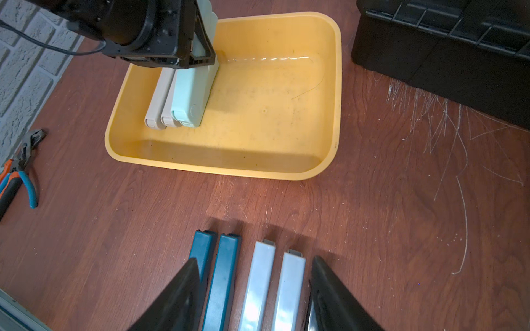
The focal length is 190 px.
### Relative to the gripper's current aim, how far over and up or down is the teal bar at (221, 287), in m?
0.047 left, 0.152 down

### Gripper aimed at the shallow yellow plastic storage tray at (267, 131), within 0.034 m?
yes

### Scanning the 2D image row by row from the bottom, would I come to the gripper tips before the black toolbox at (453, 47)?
yes

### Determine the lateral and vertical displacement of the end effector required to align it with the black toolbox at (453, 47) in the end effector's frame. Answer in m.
0.223 right, 0.104 up

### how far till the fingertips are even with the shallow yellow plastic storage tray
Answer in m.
0.243

